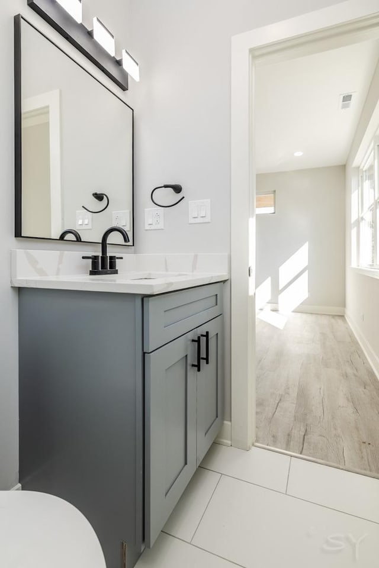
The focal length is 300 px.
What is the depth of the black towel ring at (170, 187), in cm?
160.5
